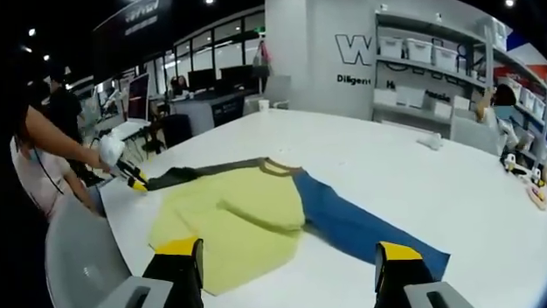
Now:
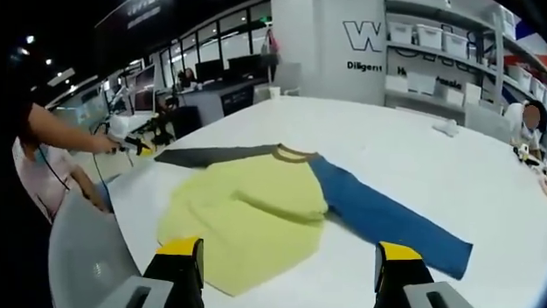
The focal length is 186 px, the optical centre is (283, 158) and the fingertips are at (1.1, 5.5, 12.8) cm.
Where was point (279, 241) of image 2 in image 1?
[259, 248]
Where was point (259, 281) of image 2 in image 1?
[237, 283]
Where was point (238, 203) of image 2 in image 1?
[224, 212]
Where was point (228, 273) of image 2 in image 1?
[212, 275]
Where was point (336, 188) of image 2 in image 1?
[316, 202]
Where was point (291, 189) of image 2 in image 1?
[274, 201]
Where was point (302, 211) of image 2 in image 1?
[282, 222]
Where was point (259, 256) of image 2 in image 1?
[241, 262]
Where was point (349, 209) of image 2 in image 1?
[326, 222]
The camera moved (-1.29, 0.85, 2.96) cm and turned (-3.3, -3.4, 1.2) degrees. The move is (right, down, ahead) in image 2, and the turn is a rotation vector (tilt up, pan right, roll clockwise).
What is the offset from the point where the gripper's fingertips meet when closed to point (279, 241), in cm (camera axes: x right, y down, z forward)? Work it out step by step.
Match in image 1: (259, 248)
Lens distortion: small
Corrected for the turn = (259, 248) rotated by (3.3, 3.4, -1.2) degrees = (272, 235)
Parallax in x = 272 - 279 = -7 px, too small to triangulate
Depth by eye ~ 28.1 cm
Right of the camera ~ -0.8 cm
Down from the camera ~ 13.4 cm
From the fingertips = (right, down, depth) - fingertips = (-0.8, 13.4, 28.1) - (1.1, 5.5, 12.8) = (-1.9, 7.9, 15.3) cm
Would closing now pinch that exact spot? no
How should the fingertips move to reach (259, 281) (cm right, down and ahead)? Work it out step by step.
Match in image 1: (237, 283)
Lens distortion: too large to triangulate
Depth by eye ~ 22.0 cm
Right of the camera ~ -3.5 cm
Down from the camera ~ 17.4 cm
From the fingertips = (right, down, depth) - fingertips = (-3.5, 17.4, 22.0) - (1.1, 5.5, 12.8) = (-4.6, 11.9, 9.2) cm
Would closing now pinch that exact spot? no
